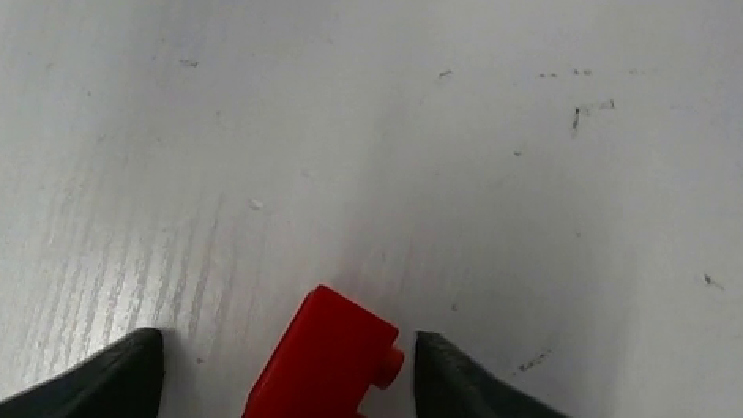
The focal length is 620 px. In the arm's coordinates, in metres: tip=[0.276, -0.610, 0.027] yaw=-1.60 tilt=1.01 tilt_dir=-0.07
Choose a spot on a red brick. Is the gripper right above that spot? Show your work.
Red brick: pixel (324, 396)
Where the gripper would land: (286, 345)
Error right in the image ≈ 0.007 m
Error up in the image ≈ -0.010 m
Image right, in the arm's axes = (cos(yaw), sin(yaw)) = (cos(-1.60), sin(-1.60)) = (-0.029, -1.000)
Image up, in the arm's axes = (-sin(yaw), cos(yaw)) = (1.000, -0.029)
Move = error right × image right + error up × image up = 0.007 × (-0.029, -1.000) + (-0.010) × (1.000, -0.029) = (-0.010, -0.007) m
Target = tip + move = (0.276, -0.610) + (-0.010, -0.007) = (0.266, -0.617) m
Distance to move = √((-0.010)² + (-0.007)²) = 0.012 m
Lined up (within 0.02 m)? 0.012 < 0.02, so yes
